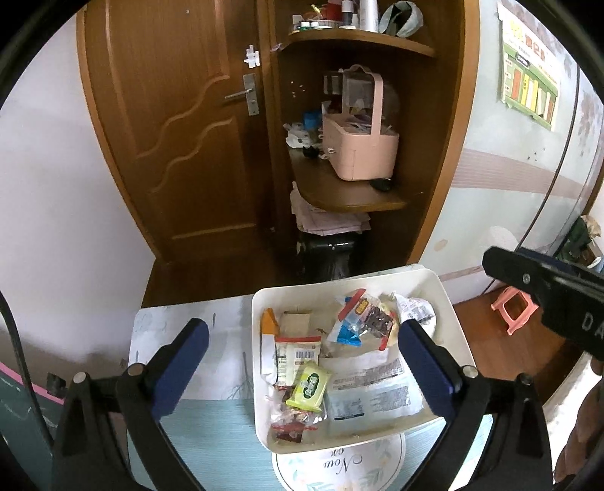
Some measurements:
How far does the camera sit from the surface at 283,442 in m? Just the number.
0.25
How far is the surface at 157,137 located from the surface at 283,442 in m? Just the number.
1.15
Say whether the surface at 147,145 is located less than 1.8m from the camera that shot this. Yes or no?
Yes.
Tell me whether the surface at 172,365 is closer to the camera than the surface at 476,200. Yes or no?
Yes.
